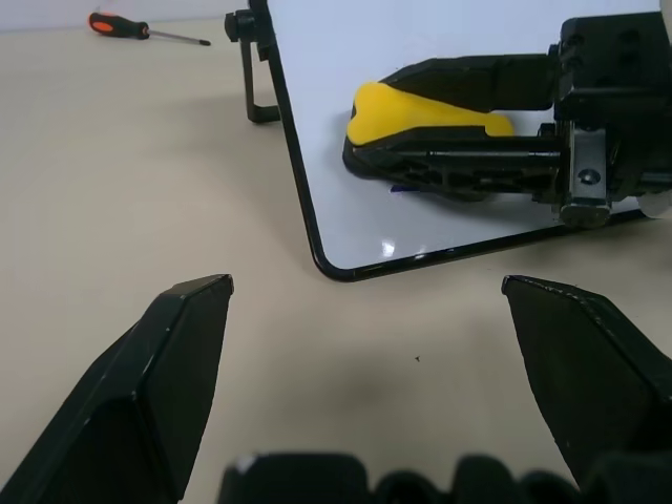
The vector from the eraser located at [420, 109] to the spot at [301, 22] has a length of 7.4 cm.
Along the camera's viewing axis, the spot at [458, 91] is 16.5 cm out.
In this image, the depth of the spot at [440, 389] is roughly 13.2 cm.
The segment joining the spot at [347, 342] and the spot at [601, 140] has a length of 10.8 cm.
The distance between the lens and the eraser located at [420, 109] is 16.6 cm.
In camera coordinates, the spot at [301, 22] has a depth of 19.0 cm.
